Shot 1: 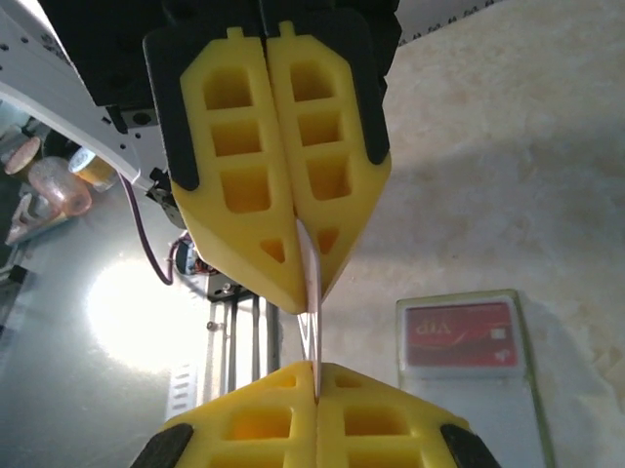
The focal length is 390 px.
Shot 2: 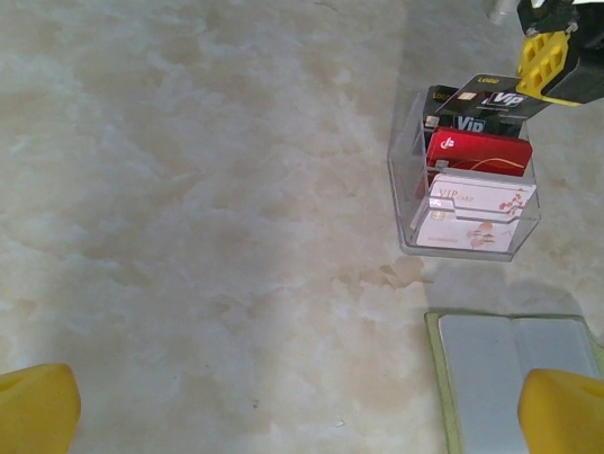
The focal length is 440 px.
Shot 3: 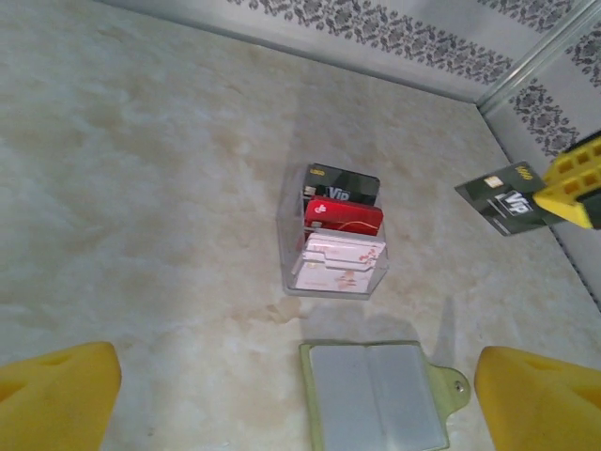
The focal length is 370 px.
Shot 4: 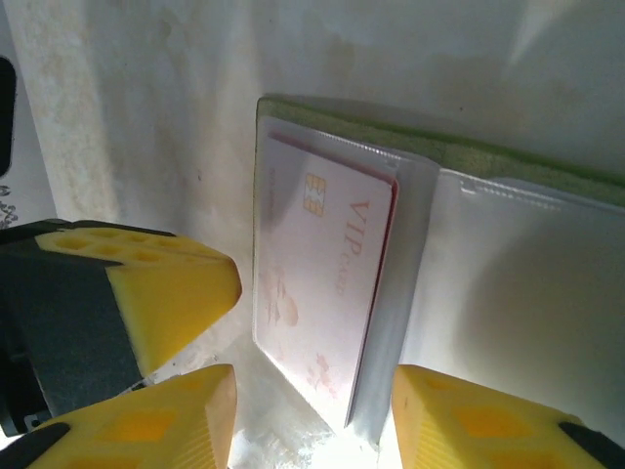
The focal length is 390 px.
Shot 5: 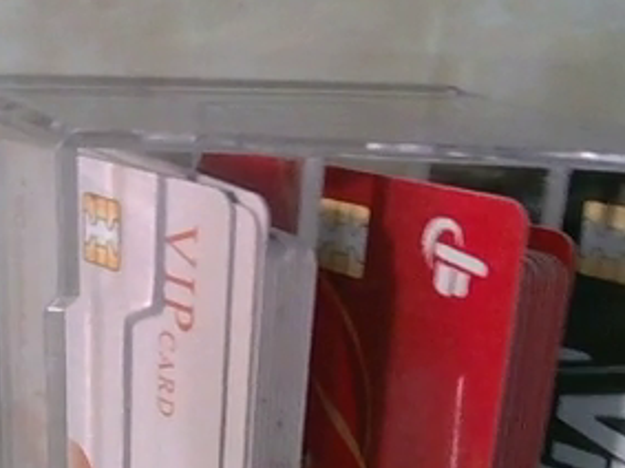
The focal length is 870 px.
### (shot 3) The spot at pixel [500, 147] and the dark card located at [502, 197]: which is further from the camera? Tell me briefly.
The spot at pixel [500, 147] lies farther out.

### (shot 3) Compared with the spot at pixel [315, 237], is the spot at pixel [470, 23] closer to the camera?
no

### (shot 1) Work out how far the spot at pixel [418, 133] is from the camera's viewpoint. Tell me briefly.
18.8 inches.

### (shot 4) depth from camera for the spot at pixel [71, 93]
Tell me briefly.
I'd estimate 11.9 inches.

